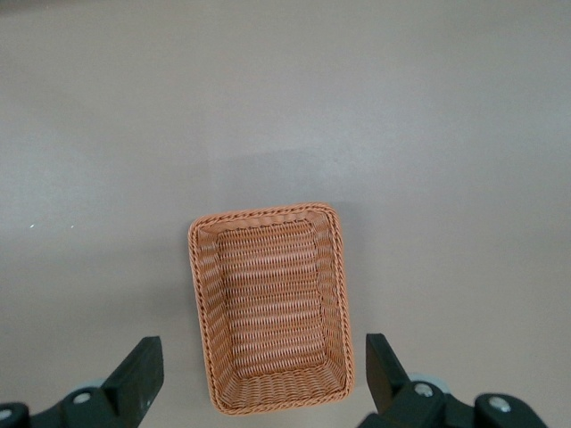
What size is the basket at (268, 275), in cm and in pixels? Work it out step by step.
True span ≈ 33.3 cm
Edges: (261, 209), (285, 408)
Span in the image = √((285 - 261)² + (408 - 209)²) = 200 px
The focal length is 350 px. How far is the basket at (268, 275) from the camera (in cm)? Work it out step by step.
Distance = focal length × true span / span in the image = 350 × 33.3 / 200 = 58.3 cm
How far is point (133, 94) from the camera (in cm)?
58.4
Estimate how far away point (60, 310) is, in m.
0.611
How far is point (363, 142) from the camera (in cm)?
60.5
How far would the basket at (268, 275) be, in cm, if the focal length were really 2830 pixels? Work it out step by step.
Distance = focal length × true span / span in the image = 2830 × 33.3 / 200 = 471.2 cm
